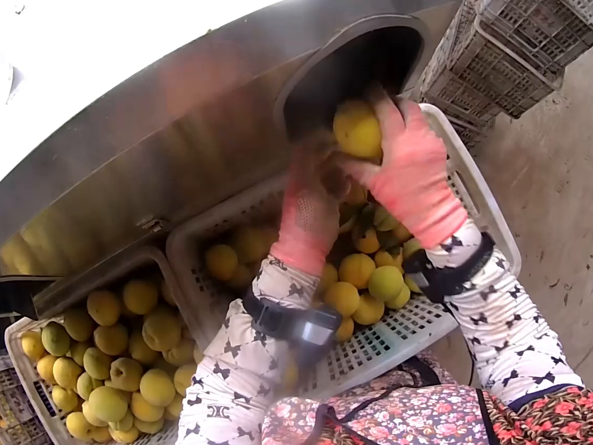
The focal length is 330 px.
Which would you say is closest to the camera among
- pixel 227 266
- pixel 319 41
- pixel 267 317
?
pixel 319 41

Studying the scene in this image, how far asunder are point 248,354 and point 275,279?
87 mm

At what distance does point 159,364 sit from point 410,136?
1.957 ft

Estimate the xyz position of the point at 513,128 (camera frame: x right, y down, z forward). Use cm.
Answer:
(151.2, -62.8, 183.4)

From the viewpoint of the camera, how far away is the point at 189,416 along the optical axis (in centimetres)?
28.4

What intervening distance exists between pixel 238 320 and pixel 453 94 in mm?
1435

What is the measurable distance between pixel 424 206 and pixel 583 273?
8.998ft

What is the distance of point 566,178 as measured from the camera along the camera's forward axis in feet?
6.00

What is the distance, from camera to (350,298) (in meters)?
0.66

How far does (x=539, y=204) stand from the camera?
5.990ft

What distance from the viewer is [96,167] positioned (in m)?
0.23

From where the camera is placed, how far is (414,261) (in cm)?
37.5

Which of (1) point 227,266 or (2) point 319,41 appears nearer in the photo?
(2) point 319,41

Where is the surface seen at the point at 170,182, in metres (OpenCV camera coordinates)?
(-0.216, -0.065, 0.527)

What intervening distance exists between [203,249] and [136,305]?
177 mm

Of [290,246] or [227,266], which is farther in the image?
[227,266]

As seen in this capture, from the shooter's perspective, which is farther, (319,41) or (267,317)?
(267,317)

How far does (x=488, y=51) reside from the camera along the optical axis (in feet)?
2.83

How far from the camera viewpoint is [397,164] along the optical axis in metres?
0.30

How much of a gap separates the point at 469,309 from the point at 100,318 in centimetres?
60.9

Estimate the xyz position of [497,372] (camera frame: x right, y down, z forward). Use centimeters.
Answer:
(21.5, 16.9, 27.7)

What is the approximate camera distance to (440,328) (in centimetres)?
48.2

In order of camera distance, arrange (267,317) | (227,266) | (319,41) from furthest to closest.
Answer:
(227,266) → (267,317) → (319,41)
